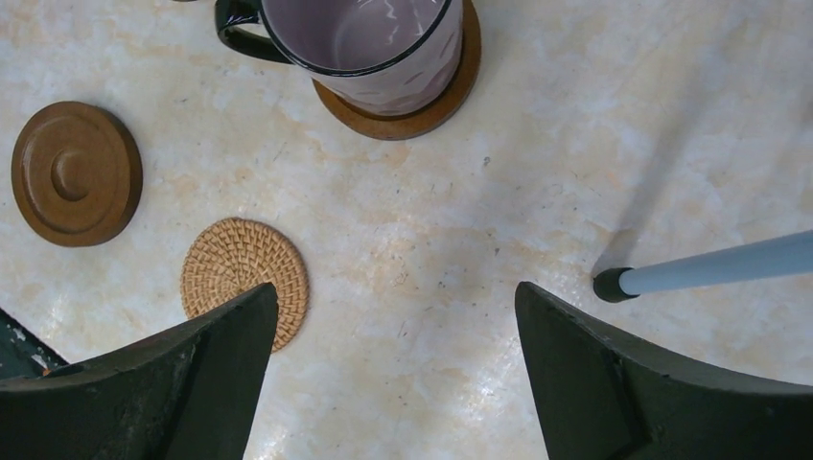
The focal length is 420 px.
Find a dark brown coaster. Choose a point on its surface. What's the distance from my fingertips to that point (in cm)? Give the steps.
Where the fingertips would meet: at (395, 290), depth ≈ 14.9 cm
Dark brown coaster: at (77, 177), depth ≈ 31.2 cm
Forward = object depth - fingertip depth = 31.2 - 14.9 = 16.3 cm
Right of the fingertips ≈ -24.7 cm
Down from the fingertips ≈ -6.2 cm
Total distance = sqrt(forward^2 + right^2 + down^2) = sqrt(16.3^2 + (-24.7)^2 + (-6.2)^2) = 30.2 cm
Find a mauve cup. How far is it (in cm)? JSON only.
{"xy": [377, 47], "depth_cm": 25.9}
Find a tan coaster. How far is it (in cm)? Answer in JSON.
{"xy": [241, 256], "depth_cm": 28.9}
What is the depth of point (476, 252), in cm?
26.2
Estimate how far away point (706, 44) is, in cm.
23.2
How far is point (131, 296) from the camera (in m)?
0.31
